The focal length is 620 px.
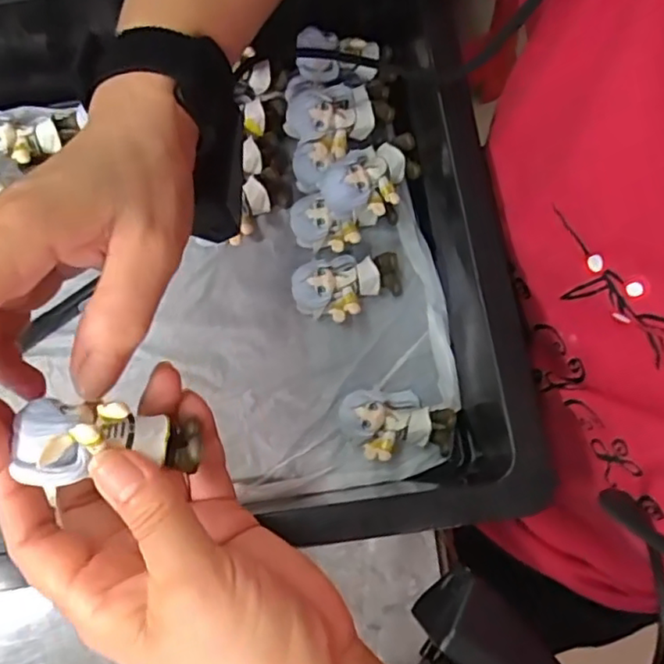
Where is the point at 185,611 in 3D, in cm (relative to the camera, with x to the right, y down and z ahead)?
(-4.2, 8.1, 18.0)

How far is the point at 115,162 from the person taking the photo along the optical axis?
0.715 ft

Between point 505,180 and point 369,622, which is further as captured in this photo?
point 369,622

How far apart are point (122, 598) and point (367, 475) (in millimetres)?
177

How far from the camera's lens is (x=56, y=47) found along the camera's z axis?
38.4 centimetres

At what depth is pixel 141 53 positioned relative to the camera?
0.813ft

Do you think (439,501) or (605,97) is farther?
(439,501)

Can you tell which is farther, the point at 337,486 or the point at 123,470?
the point at 337,486

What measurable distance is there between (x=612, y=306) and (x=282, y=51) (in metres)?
0.241

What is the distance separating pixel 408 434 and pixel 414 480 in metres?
0.029

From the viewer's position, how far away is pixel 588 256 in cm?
26.0

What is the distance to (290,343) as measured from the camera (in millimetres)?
367

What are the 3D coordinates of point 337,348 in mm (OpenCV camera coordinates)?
(3, 10, 368)

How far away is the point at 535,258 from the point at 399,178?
4.04 inches

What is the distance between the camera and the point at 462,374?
1.145 feet

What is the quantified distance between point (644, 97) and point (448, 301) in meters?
0.150

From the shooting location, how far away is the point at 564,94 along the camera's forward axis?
0.828ft

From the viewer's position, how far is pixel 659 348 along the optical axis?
10.01 inches

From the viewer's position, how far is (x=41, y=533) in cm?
21.1

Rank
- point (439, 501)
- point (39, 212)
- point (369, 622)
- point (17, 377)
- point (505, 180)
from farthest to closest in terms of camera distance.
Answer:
point (369, 622) → point (505, 180) → point (439, 501) → point (17, 377) → point (39, 212)

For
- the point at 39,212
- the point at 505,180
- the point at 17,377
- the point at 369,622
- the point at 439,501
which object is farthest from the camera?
the point at 369,622

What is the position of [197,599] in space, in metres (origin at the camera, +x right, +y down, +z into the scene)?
(-0.039, 0.078, 0.181)
